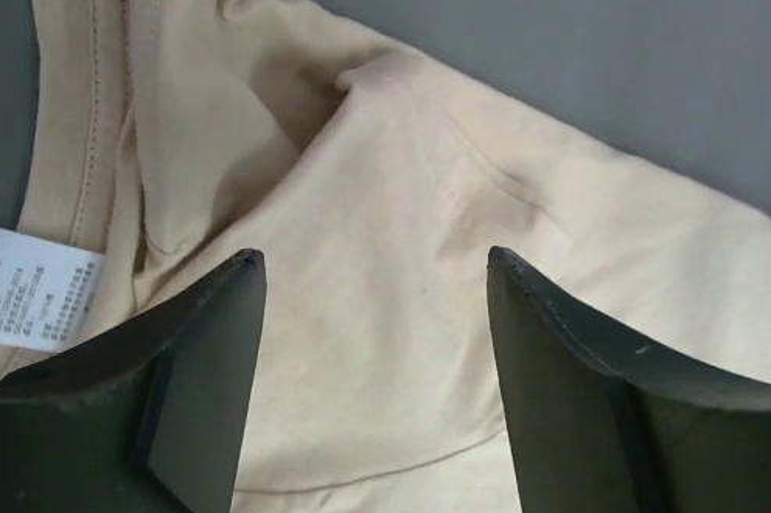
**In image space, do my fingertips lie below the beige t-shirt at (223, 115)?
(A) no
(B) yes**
(B)

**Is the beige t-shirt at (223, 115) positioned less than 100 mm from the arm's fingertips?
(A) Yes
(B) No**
(A)

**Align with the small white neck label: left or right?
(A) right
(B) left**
(B)

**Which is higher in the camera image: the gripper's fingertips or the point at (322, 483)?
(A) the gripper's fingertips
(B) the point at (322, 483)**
(A)

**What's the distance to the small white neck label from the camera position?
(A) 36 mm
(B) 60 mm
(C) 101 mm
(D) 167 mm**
(D)

